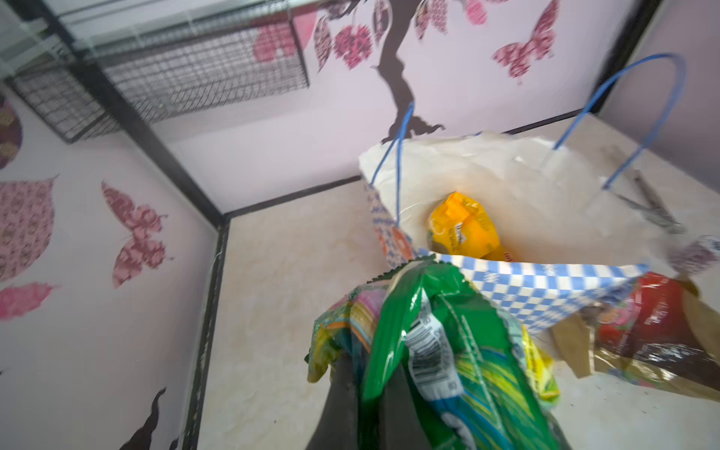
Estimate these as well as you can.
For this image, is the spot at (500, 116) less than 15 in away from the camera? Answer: no
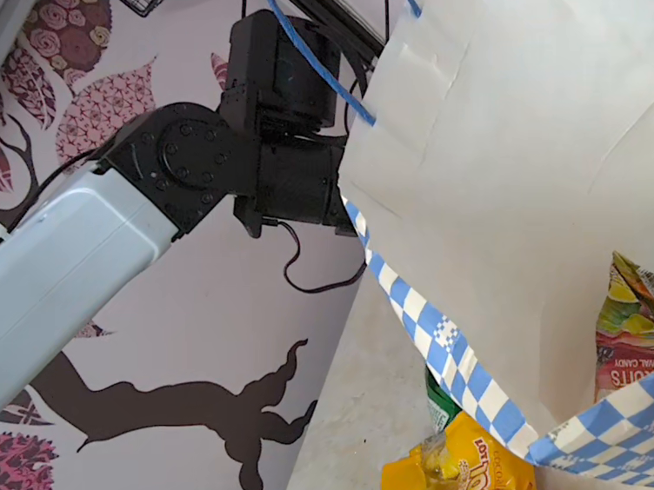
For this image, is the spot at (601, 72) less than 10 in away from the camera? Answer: no
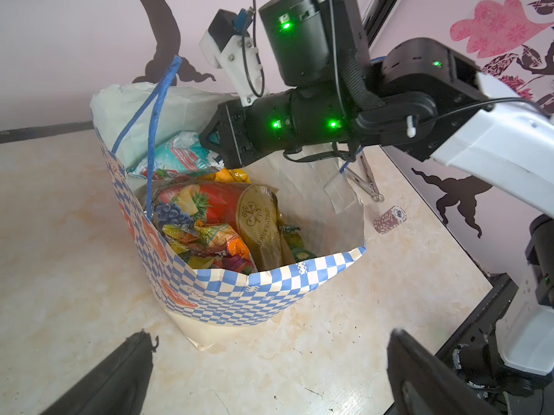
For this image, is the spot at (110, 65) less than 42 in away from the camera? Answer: yes
